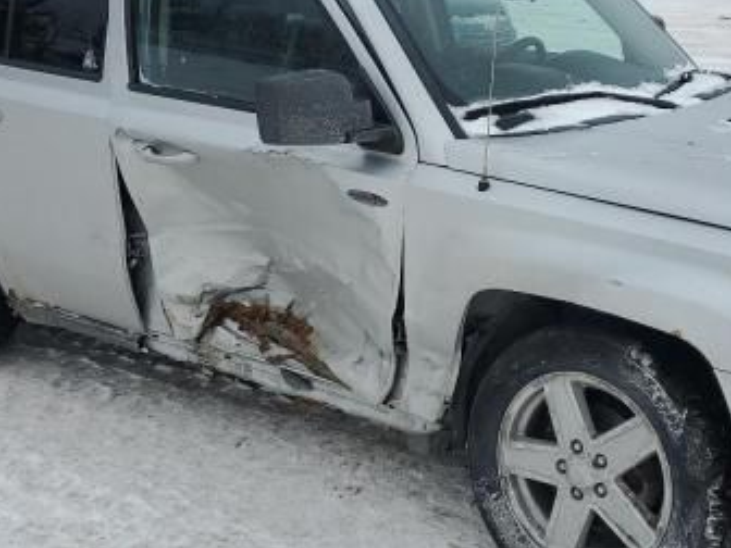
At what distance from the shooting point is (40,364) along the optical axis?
4.99 m

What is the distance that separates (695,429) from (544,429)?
543 millimetres

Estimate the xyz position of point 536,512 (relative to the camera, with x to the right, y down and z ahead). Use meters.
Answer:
(0.49, 0.68, 3.24)

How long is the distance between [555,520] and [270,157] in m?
1.38

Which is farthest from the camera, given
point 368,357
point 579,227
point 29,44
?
point 29,44

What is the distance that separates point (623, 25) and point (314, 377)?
1781 mm

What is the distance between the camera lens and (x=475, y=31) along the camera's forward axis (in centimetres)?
362

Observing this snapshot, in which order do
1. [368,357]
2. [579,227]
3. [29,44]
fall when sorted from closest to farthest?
[579,227] → [368,357] → [29,44]

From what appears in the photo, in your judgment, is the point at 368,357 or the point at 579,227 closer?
the point at 579,227

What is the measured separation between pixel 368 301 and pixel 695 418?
1059mm

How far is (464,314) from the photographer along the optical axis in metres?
3.22

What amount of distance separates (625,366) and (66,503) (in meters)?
1.96

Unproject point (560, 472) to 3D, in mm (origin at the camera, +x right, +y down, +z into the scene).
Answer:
(539, 552, 3127)

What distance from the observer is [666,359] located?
291cm

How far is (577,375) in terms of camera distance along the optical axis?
9.89ft

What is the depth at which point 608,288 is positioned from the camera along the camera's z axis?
285cm

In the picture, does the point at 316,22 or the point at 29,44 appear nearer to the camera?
the point at 316,22

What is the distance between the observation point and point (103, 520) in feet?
12.3

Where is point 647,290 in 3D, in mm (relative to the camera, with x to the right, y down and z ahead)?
(700, 41, 2783)

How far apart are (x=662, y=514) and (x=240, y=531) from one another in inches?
54.1

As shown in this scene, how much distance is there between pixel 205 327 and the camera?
3935 mm

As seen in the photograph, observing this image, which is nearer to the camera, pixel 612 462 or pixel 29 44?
pixel 612 462

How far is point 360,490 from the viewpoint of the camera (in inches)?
153
